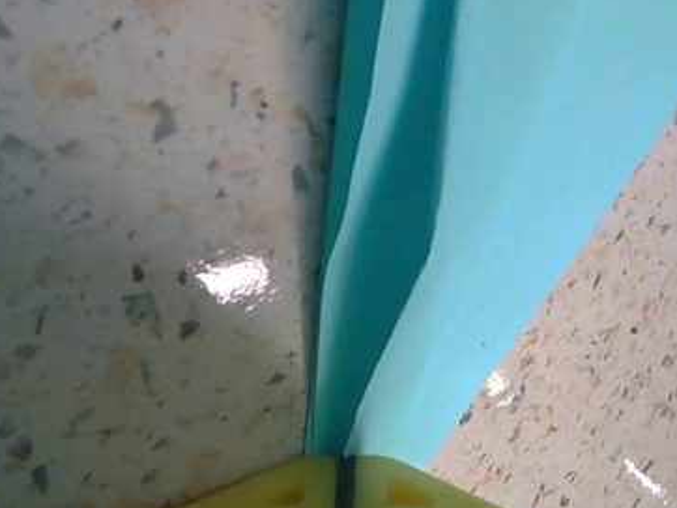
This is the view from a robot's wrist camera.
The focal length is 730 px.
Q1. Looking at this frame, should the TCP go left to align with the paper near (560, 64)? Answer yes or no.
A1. No

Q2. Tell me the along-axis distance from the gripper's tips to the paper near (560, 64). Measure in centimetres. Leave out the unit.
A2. 3.0

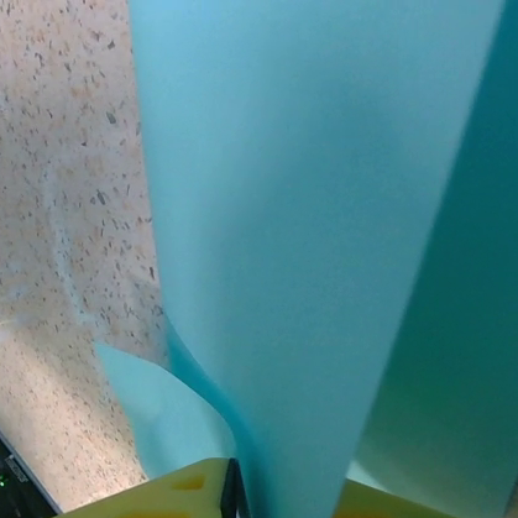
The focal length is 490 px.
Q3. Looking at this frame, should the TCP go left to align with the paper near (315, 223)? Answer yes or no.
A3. No

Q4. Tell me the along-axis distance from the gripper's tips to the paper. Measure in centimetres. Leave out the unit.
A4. 1.6

